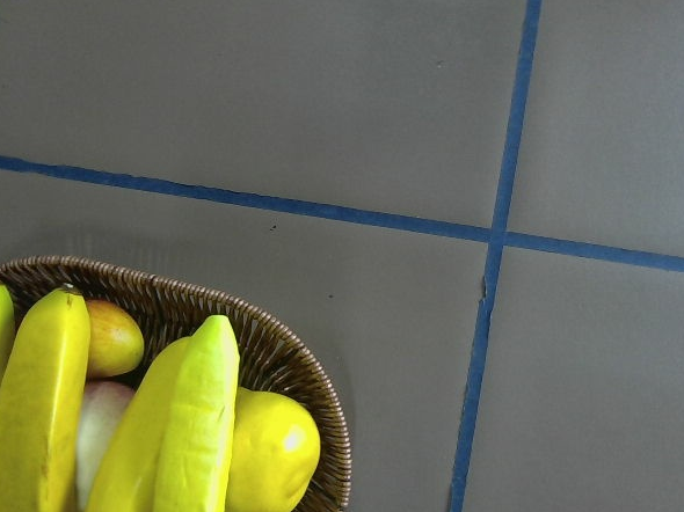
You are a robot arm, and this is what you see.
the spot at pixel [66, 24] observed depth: 40.1 cm
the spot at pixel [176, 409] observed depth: 29.6 cm
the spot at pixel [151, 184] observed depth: 39.5 cm
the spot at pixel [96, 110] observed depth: 39.9 cm
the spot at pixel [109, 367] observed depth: 34.3 cm
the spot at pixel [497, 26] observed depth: 37.8 cm
